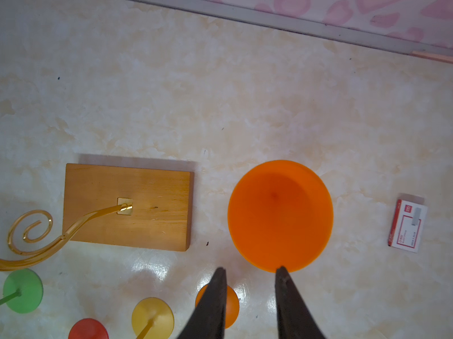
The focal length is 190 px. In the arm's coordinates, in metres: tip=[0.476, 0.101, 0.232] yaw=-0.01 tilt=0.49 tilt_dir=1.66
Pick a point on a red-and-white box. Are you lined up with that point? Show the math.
Red-and-white box: pixel (410, 215)
Where the gripper would land: (256, 206)
Gap right in the image ~ 0.236 m
Gap up in the image ~ -0.006 m
Image right, in the arm's axes = (cos(yaw), sin(yaw)) = (cos(-0.01), sin(-0.01)) = (1.000, -0.010)
Image up, in the arm's axes = (-sin(yaw), cos(yaw)) = (0.010, 1.000)
Move = gap right * image right + gap up * image up = 0.236 * (1.000, -0.010) + (-0.006) * (0.010, 1.000) = (0.236, -0.008) m
New position = tip + move = (0.476, 0.101) + (0.236, -0.008) = (0.712, 0.093) m
Distance to move = sqrt(0.236**2 + (-0.008)**2) = 0.236 m
Lined up (within 0.02 m)? 0.236 >= 0.02, so no
